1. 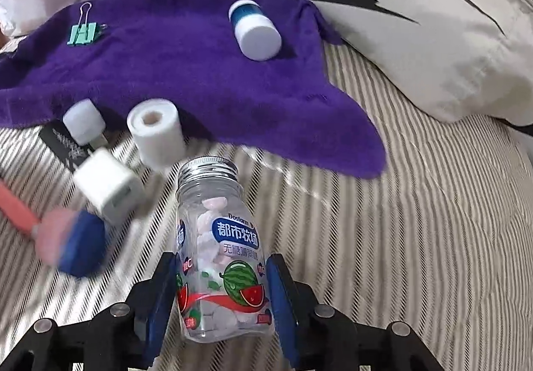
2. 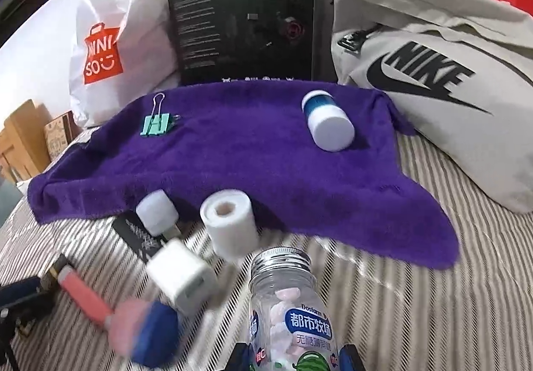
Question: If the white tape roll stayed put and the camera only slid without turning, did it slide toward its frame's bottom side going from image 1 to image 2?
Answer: no

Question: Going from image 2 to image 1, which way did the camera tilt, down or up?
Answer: down

